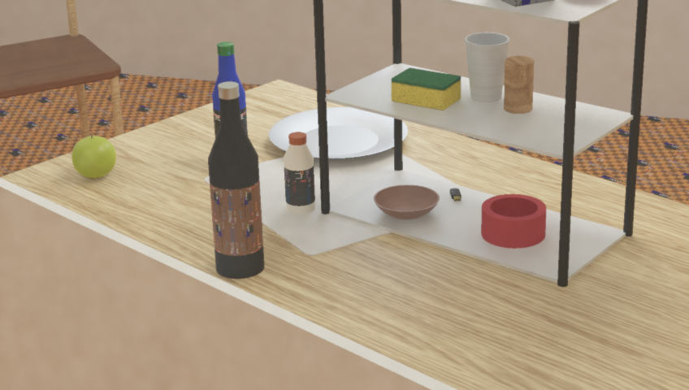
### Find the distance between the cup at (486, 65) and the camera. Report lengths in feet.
7.0 feet or so.

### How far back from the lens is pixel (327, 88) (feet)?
Roughly 16.9 feet.

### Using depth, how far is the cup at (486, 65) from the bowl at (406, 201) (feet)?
Just about 1.0 feet.

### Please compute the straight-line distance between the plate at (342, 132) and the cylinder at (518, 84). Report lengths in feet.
That's roughly 1.9 feet.

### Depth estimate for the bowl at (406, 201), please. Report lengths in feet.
Looks like 7.5 feet.

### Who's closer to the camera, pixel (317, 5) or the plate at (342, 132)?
Pixel (317, 5), by the look of it.

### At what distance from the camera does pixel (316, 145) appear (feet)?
Its depth is about 8.4 feet.

